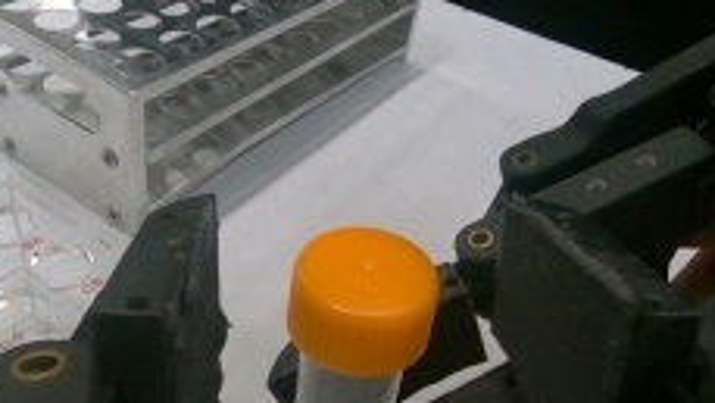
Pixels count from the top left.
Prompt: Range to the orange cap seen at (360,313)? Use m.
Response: 0.09

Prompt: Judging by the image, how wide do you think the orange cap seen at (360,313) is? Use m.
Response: 0.02

